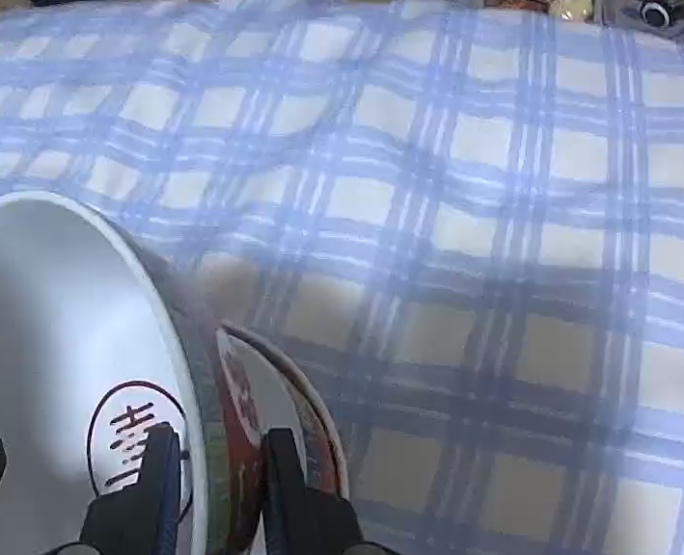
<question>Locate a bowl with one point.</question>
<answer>(46, 368)</answer>
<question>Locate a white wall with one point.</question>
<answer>This photo doesn't show any white wall.</answer>
